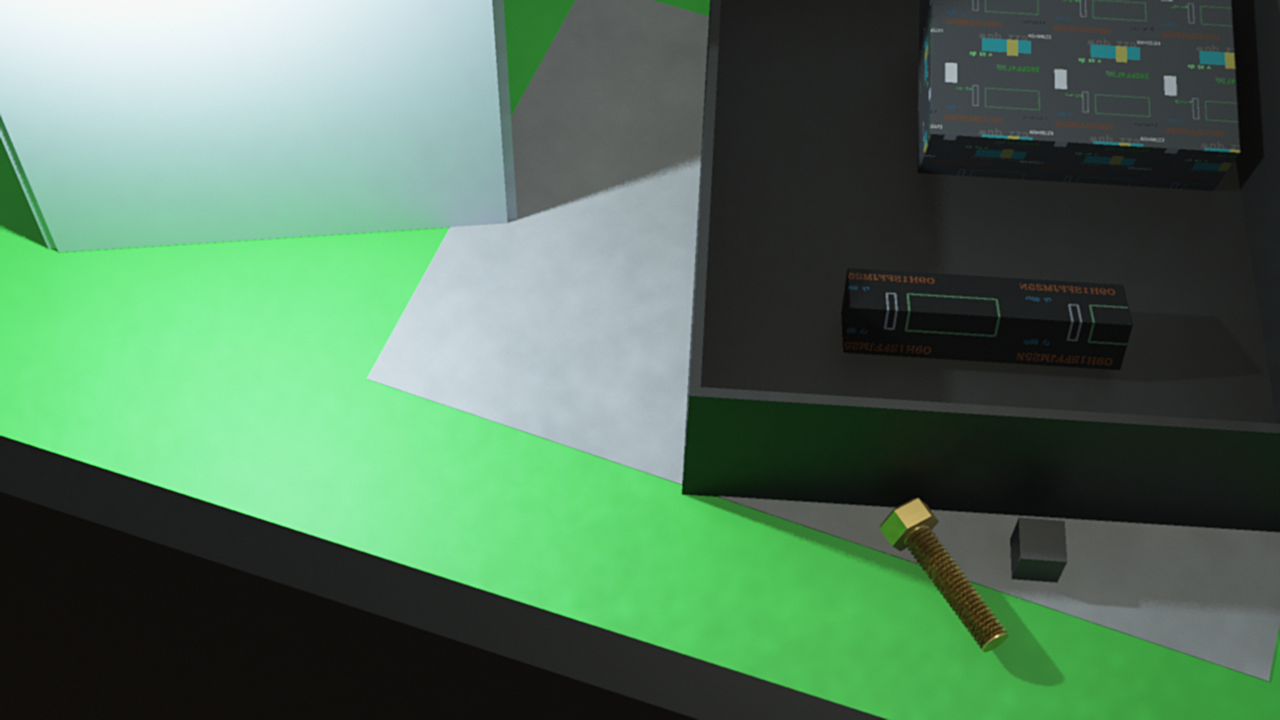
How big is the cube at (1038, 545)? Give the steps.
Physical size ~ 3.8 cm
Opposite edges: (1036, 580), (1040, 519)
Size in the image = sqrt((1040 - 1036)**2 + (580 - 519)**2) = 61 px
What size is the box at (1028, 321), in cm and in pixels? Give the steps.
Physical size ~ 19.1 cm
Opposite edges: (841, 310), (1131, 328)
Size in the image = sqrt((1131 - 841)**2 + (328 - 310)**2) = 291 px
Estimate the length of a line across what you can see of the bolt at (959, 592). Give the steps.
Physical size ~ 10.4 cm
Opposite edges: (896, 508), (998, 644)
Size in the image = sqrt((998 - 896)**2 + (644 - 508)**2) = 170 px
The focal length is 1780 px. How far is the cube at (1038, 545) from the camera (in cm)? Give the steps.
Depth = focal length * physical size / size in the image = 1780 * 3.8 / 61 = 110.9 cm
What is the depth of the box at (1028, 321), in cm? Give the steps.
Depth = focal length * physical size / size in the image = 1780 * 19.1 / 291 = 116.8 cm
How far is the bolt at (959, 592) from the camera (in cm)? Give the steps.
Depth = focal length * physical size / size in the image = 1780 * 10.4 / 170 = 108.9 cm
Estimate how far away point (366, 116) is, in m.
1.165
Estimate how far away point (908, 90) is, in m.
1.347
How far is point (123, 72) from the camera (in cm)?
110.9
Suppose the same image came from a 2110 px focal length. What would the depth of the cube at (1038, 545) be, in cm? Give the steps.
Depth = focal length * physical size / size in the image = 2110 * 3.8 / 61 = 131.4 cm
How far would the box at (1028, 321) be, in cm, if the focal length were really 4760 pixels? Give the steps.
Depth = focal length * physical size / size in the image = 4760 * 19.1 / 291 = 312.4 cm
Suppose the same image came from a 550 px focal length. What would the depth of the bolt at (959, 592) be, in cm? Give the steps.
Depth = focal length * physical size / size in the image = 550 * 10.4 / 170 = 33.6 cm
